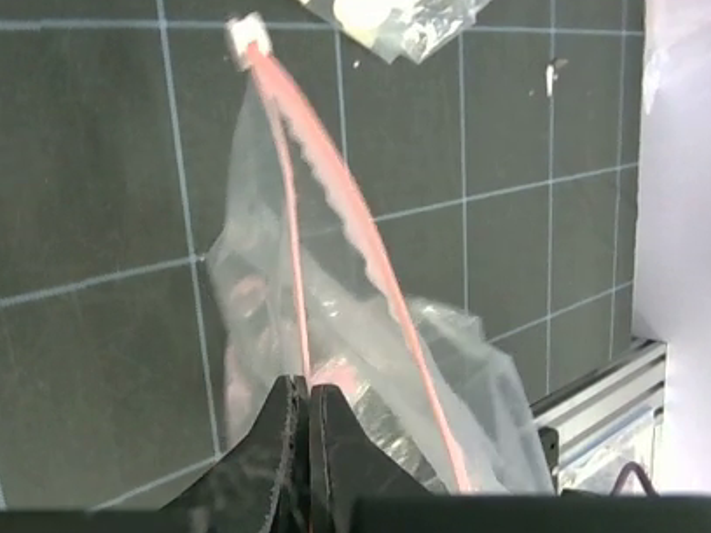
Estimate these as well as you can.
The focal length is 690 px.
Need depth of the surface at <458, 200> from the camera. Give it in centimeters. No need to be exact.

47 cm.

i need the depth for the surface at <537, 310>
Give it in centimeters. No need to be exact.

55 cm.

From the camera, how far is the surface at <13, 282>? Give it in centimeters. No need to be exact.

28 cm.

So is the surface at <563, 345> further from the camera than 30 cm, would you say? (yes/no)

Yes.

